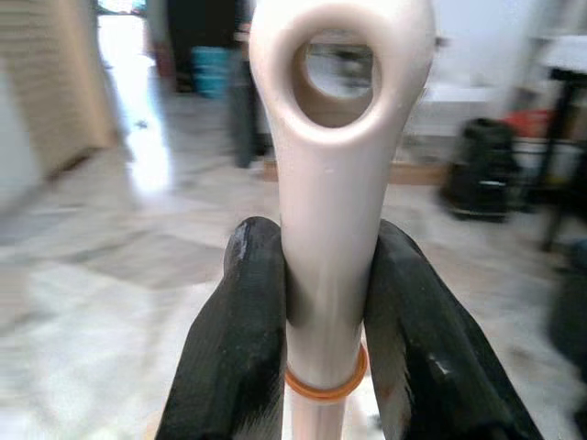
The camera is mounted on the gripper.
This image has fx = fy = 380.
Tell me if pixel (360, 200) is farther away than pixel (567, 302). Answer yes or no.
no
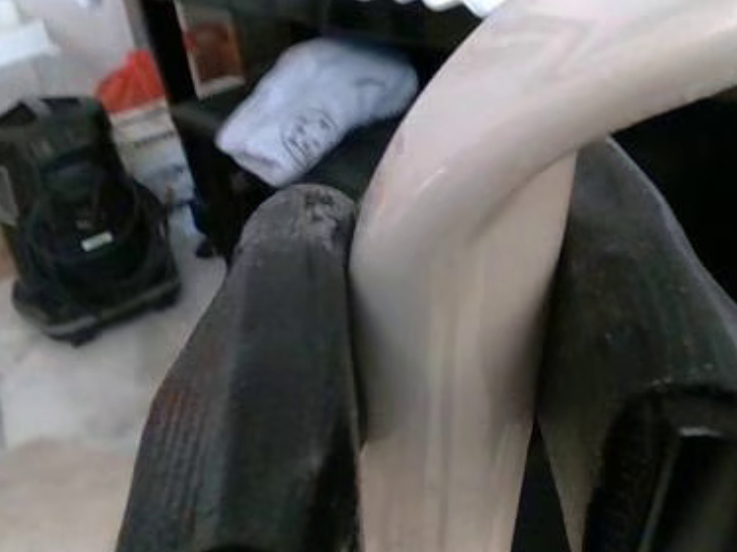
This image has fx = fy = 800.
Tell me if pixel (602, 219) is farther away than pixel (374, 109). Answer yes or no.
no
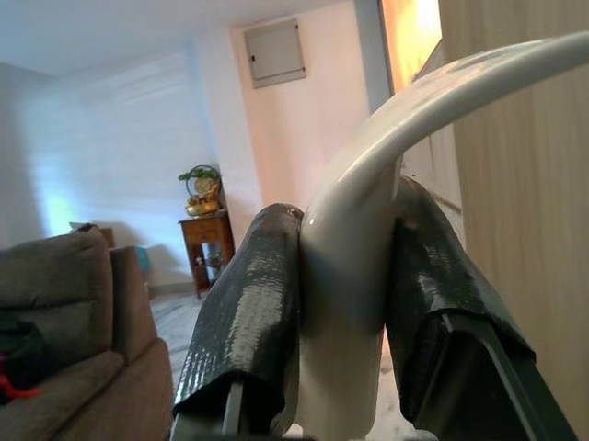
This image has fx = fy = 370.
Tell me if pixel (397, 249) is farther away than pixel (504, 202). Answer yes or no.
no
